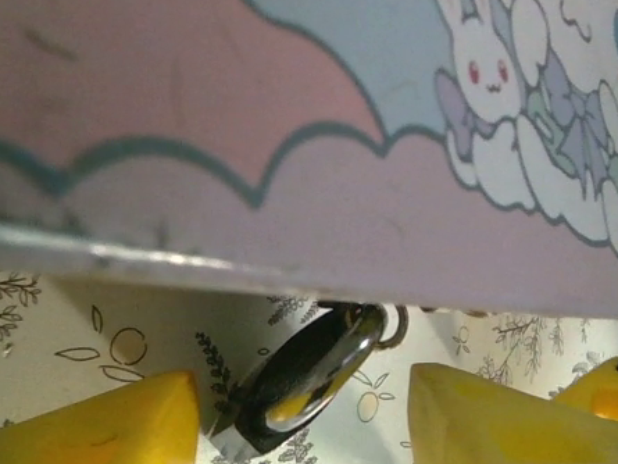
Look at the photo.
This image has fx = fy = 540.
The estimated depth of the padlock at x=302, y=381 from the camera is 0.096 meters.
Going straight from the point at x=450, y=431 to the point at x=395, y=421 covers 0.091 meters.
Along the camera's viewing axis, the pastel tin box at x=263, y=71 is 0.034 meters out.
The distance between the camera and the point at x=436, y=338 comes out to 0.176 meters.
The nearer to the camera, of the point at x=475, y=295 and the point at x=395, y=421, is the point at x=475, y=295.
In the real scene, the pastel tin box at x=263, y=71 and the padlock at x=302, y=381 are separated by 0.072 meters, point to point.
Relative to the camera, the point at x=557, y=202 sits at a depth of 0.064 meters.
